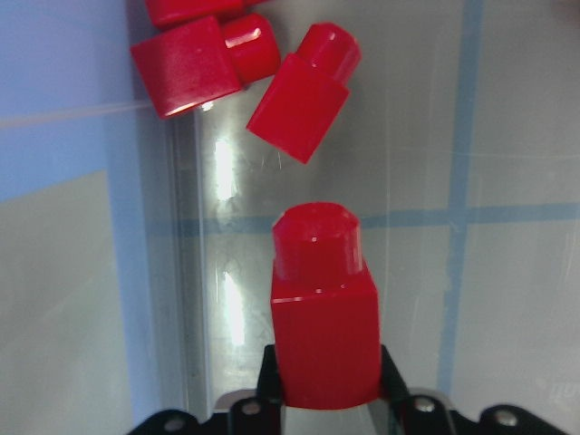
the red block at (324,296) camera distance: 4.6in
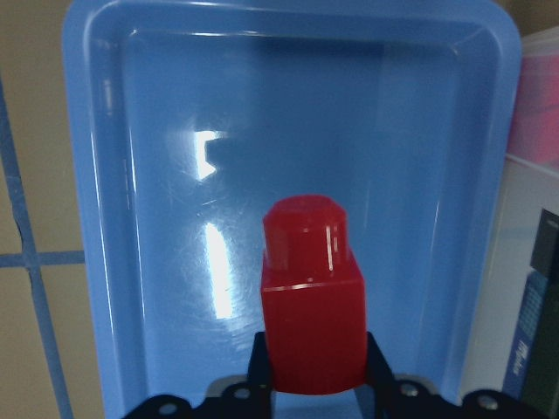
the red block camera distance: 4.6in
